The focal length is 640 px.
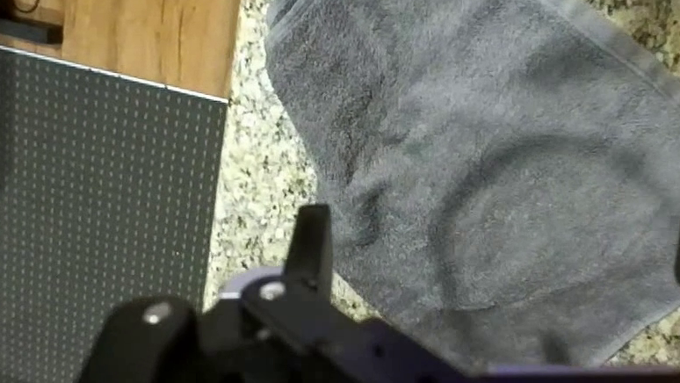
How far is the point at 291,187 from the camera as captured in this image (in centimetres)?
57.8

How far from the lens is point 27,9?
5.124ft

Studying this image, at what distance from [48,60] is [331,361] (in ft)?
5.49

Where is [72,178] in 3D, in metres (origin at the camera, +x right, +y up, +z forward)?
(-0.666, 0.033, 1.670)

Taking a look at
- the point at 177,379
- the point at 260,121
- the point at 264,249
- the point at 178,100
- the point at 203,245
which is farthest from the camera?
the point at 203,245

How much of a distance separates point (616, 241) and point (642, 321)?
8.6cm

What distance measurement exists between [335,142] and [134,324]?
1.265ft

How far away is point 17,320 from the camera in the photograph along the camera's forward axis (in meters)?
1.85

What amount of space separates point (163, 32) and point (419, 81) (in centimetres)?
113.6

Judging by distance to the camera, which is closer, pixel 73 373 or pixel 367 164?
pixel 367 164

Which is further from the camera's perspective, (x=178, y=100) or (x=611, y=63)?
(x=178, y=100)

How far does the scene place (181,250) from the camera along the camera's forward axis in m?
1.66

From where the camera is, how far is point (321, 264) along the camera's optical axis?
13.1cm

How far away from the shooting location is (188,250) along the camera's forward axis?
5.432ft

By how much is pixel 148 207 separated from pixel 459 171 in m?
1.27

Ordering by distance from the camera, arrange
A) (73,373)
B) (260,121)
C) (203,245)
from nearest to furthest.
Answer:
(260,121) < (203,245) < (73,373)

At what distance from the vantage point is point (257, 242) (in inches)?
23.71

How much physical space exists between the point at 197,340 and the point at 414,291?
0.45 meters

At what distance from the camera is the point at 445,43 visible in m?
0.49

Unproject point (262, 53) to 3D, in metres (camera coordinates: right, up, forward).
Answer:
(-0.065, 0.117, 0.546)

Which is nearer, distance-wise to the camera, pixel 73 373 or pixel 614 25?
pixel 614 25

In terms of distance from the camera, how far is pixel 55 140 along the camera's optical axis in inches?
64.80

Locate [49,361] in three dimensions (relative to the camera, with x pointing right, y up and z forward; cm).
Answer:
(-80.2, -47.1, 187.7)
